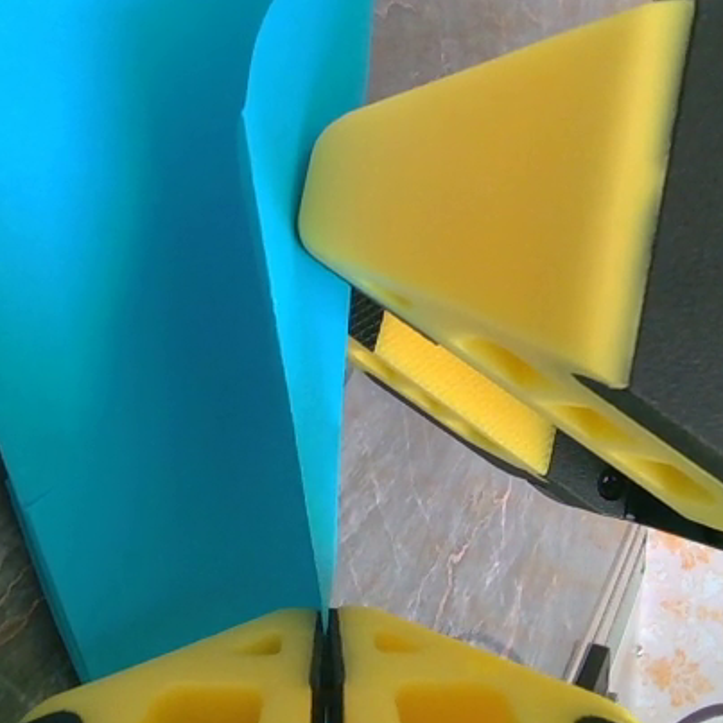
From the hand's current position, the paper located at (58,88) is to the left.
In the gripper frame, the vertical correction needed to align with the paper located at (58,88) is 0.07 meters up.
